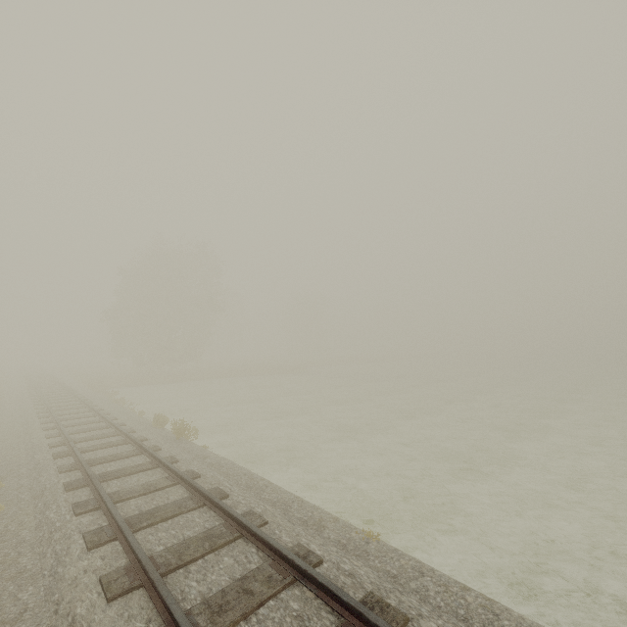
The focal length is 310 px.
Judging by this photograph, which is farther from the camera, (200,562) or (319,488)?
(319,488)

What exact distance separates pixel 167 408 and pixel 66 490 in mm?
15826

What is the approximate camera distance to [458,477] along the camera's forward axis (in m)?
10.5

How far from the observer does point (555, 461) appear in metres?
11.8

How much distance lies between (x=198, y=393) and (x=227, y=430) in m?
11.8

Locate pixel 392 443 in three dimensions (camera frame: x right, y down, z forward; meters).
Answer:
(3.57, 5.87, 14.18)

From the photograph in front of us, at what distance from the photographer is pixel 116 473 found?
26.0ft

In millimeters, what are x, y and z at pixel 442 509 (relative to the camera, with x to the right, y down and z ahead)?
(3512, 5355, 8547)

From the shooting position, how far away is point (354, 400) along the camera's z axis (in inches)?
938

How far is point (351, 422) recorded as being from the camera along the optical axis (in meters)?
17.9

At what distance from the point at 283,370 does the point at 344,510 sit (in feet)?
108

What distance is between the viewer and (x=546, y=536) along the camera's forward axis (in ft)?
24.1

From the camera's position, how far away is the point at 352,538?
553 cm

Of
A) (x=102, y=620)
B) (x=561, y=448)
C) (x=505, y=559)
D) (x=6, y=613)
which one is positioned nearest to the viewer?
(x=102, y=620)

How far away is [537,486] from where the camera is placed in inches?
388

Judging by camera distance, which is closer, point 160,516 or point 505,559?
point 160,516

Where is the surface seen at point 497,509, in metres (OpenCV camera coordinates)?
(4.99, 5.34, 8.52)

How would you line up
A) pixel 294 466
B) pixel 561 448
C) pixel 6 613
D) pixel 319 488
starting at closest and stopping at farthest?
pixel 6 613 → pixel 319 488 → pixel 294 466 → pixel 561 448

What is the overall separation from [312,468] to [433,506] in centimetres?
436

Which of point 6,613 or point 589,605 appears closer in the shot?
point 6,613
